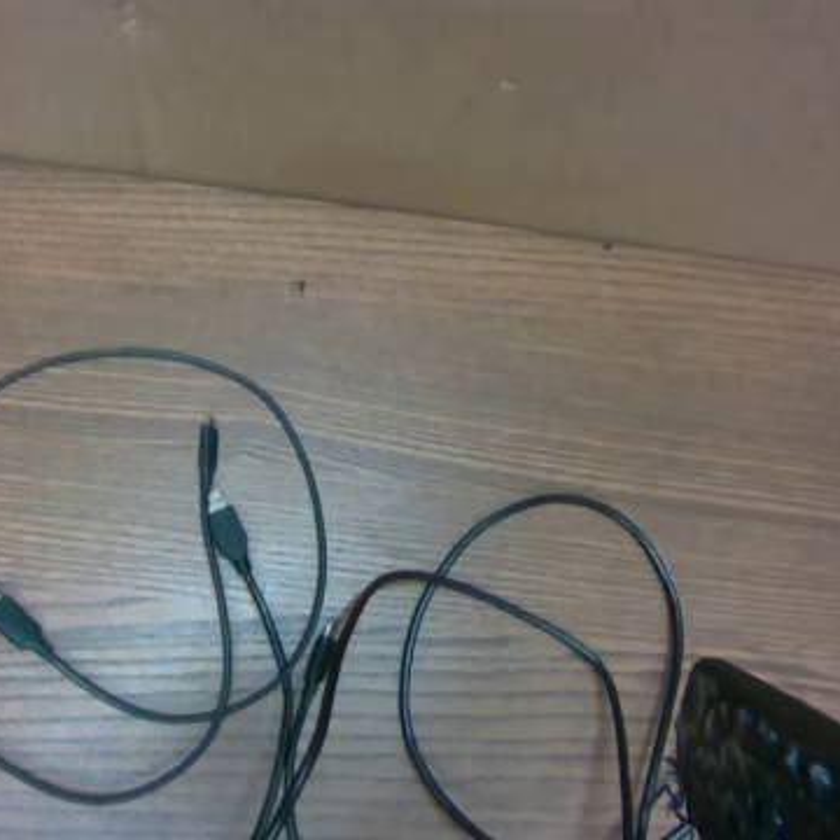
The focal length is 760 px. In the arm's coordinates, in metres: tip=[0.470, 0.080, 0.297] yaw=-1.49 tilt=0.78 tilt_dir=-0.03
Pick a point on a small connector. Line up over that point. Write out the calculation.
Small connector: pixel (12, 621)
Going straight down, the gripper lands at: (254, 687)
Error right in the image ≈ -0.122 m
Error up in the image ≈ 0.030 m
Image right, in the arm's axes = (cos(yaw), sin(yaw)) = (cos(-1.49), sin(-1.49)) = (0.081, -0.997)
Image up, in the arm's axes = (-sin(yaw), cos(yaw)) = (0.997, 0.081)
Move = error right × image right + error up × image up = -0.122 × (0.081, -0.997) + 0.030 × (0.997, 0.081) = (0.020, 0.124) m
New position = tip + move = (0.470, 0.080) + (0.020, 0.124) = (0.490, 0.204) m
Length of the move = √(0.020² + 0.124²) = 0.126 m
Lined up to begin with (within 0.02 m)? 0.126 ≥ 0.02, so no
